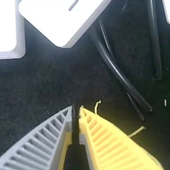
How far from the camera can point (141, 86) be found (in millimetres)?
141

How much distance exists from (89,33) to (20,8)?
0.131 feet

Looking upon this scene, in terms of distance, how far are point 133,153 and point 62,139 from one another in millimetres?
34

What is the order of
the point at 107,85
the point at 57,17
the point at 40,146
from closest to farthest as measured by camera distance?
the point at 40,146 < the point at 57,17 < the point at 107,85

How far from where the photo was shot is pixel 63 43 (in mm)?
121

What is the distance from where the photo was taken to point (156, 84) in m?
0.14

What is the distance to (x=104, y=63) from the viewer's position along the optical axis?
0.469 ft

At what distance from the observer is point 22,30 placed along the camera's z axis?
138mm

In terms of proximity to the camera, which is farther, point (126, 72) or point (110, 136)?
point (126, 72)

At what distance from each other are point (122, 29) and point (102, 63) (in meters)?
0.03

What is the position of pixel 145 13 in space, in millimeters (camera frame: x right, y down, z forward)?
(38, -45, 144)

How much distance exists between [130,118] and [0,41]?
86 millimetres

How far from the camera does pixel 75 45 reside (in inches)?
5.66

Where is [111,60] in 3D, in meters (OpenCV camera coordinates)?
(0.015, -0.014, 0.135)

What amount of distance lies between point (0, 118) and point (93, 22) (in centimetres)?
8.1

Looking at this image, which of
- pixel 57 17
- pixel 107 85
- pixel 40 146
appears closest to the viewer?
pixel 40 146

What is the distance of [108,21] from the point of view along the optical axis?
144 mm

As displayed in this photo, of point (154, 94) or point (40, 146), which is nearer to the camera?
point (40, 146)

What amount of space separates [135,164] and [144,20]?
0.298 feet

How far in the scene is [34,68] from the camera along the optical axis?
0.14 meters

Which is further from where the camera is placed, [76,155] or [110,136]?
[76,155]

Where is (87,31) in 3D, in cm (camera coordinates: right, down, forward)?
(0.2, -3.3, 14.2)

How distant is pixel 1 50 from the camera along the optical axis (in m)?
0.13
